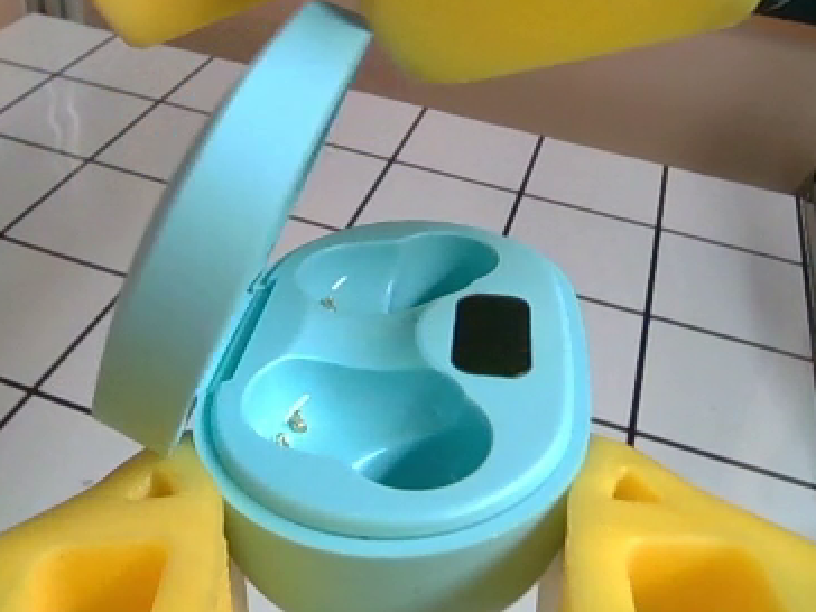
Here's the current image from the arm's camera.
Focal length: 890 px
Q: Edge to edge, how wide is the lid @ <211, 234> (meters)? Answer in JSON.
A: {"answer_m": 0.011}
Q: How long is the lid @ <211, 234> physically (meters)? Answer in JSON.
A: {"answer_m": 0.046}
